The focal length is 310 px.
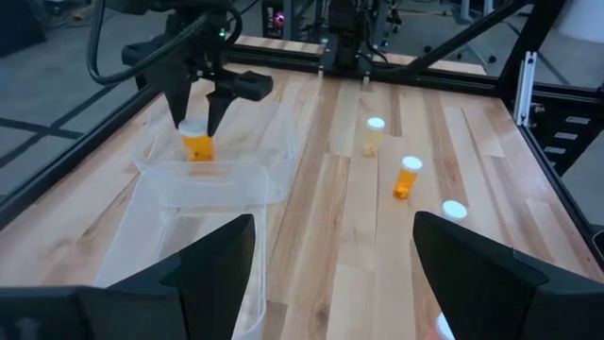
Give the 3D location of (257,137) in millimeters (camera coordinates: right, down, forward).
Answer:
(-84, -63, 538)

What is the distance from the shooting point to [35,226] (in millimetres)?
376

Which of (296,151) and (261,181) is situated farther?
(296,151)

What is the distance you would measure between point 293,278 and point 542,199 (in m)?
0.40

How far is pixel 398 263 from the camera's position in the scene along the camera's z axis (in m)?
0.37

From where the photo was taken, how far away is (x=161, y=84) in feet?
1.20

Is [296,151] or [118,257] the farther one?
[296,151]

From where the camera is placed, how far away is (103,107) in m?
2.06

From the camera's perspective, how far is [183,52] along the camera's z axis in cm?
32.9

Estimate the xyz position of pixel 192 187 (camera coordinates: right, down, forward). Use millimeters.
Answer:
(-143, 18, 387)

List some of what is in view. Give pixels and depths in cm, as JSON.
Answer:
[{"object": "white-capped orange bottle", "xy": [196, 143], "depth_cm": 42.2}]

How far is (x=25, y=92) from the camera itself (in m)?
2.14

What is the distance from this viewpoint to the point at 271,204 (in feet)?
1.40

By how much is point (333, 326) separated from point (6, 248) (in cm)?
38.4

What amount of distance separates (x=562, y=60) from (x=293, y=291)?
13.555 ft

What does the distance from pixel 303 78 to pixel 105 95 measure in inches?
80.98

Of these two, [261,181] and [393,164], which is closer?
[261,181]

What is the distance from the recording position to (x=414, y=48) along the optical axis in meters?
2.94
